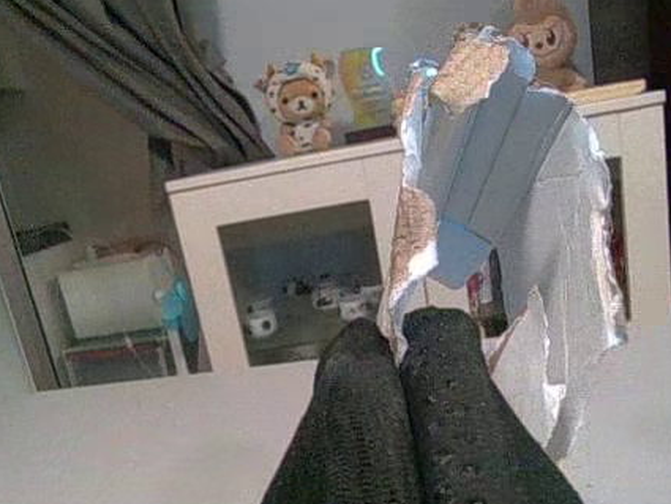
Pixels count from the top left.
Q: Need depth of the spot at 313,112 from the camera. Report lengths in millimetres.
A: Approx. 1156 mm.
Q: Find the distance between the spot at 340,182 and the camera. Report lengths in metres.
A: Approx. 0.955 m.
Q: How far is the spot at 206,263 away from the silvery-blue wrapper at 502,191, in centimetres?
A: Approx. 88.0 cm.
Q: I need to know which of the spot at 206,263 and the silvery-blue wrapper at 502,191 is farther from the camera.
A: The spot at 206,263.
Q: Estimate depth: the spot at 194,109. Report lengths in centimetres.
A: Approx. 123.2 cm.
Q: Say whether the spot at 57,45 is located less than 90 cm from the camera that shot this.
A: Nope.
